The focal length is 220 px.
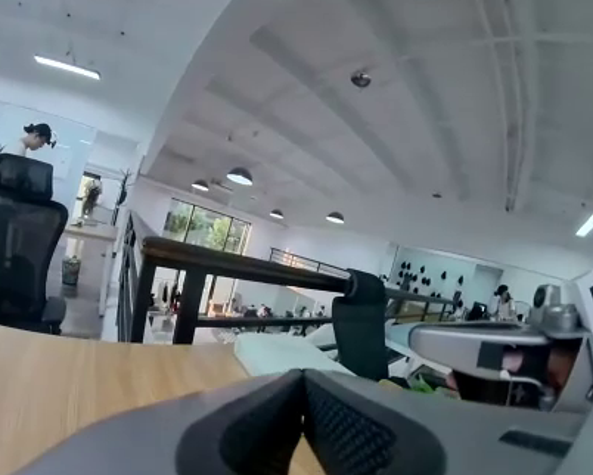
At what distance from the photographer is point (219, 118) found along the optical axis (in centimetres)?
440.8

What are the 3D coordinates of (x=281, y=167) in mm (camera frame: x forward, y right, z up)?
(6065, -427, 1954)

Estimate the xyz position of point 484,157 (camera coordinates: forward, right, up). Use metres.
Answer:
(3.153, 3.287, 1.488)

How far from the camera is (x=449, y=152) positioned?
350.1 cm

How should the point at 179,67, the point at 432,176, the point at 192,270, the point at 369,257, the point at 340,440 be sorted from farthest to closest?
the point at 369,257
the point at 432,176
the point at 179,67
the point at 192,270
the point at 340,440

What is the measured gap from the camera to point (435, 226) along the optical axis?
4.99m

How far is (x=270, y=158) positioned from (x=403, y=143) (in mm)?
3302

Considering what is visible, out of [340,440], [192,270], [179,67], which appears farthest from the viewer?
[179,67]

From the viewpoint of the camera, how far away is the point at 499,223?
4.01 metres

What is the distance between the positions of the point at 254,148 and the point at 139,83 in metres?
2.92

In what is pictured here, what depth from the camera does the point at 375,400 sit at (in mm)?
67

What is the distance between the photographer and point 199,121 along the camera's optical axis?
15.074ft

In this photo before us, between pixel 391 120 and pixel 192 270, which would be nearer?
pixel 192 270

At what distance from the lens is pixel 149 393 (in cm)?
30.6

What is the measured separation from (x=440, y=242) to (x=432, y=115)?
3.17m

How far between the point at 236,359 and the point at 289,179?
6.42 m

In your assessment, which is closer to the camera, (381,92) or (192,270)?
(192,270)

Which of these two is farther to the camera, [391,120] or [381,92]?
[391,120]

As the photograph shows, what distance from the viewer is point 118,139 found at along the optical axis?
364.6 cm

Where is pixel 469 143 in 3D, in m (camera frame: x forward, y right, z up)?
(3.044, 2.859, 1.618)

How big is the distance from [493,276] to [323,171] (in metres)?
5.12

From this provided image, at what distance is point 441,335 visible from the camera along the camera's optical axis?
14.3cm

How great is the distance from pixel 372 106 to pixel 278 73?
5.048 ft
